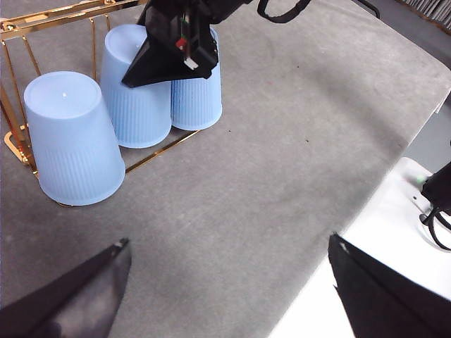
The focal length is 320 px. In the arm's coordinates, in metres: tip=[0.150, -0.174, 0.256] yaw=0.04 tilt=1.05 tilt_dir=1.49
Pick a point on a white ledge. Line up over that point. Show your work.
White ledge: at (394, 233)
Spot straight below the gripper: below the image
Gap right in the image: about 0.288 m
Gap up in the image: about 0.161 m
Image right, in the arm's axes = (cos(yaw), sin(yaw)) = (cos(0.04), sin(0.04)) = (0.999, 0.040)
Image up, in the arm's axes = (-sin(yaw), cos(yaw)) = (-0.040, 0.999)
Move = gap right * image right + gap up * image up = 0.288 * (0.999, 0.040) + 0.161 * (-0.040, 0.999) = (0.281, 0.172) m
Target = tip + move = (0.150, -0.174) + (0.281, 0.172) = (0.431, -0.002) m
Length of the move = sqrt(0.281^2 + 0.172^2) = 0.329 m
Lined up to begin with (within 0.02 m)? 0.329 >= 0.02, so no
